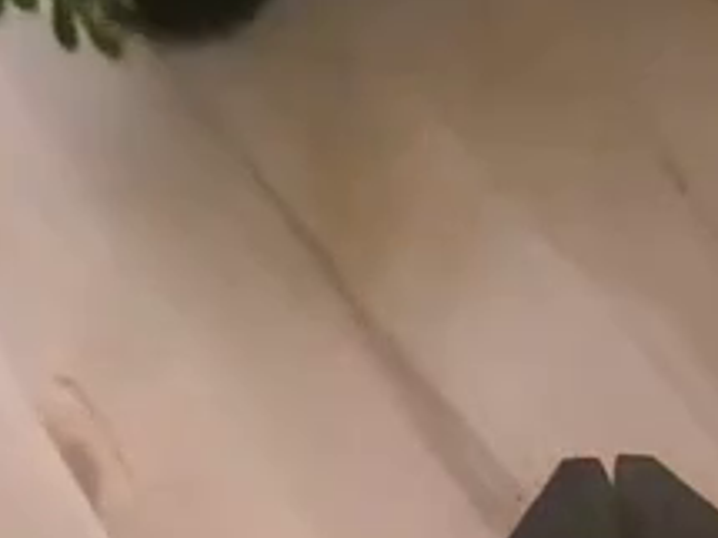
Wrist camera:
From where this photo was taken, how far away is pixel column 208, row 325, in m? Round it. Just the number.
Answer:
0.30
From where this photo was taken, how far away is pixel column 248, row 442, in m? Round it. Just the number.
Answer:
0.28
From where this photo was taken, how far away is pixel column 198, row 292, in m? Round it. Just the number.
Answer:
0.30
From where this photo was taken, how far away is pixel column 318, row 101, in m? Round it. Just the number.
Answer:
0.30
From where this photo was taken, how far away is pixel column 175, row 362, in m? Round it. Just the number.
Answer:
0.30
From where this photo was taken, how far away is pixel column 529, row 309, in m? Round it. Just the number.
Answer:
0.26
